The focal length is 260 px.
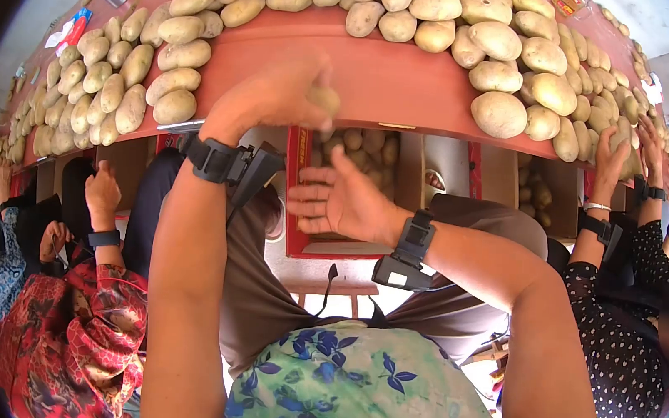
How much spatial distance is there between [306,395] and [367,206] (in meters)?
0.22

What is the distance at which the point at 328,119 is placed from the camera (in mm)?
281

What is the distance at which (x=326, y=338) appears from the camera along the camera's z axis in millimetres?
265

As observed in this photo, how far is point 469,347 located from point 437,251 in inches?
7.80

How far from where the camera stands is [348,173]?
0.31 metres

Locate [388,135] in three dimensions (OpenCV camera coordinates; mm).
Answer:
(139, -194, 648)

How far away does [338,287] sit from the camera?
708mm

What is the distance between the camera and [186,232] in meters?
0.21

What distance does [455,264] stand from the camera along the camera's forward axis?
0.865ft

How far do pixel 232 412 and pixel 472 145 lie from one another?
842 millimetres

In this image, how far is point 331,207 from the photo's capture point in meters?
0.35

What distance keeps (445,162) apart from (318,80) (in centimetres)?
57.1

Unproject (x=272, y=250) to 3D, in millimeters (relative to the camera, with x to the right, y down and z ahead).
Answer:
(-184, 119, 734)

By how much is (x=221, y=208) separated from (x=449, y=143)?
0.69 m

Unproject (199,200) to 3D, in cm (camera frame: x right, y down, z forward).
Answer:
(-12.6, -0.9, 21.6)

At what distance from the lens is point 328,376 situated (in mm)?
207

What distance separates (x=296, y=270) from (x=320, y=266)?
0.240 feet

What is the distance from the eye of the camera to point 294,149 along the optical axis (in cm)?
50.3
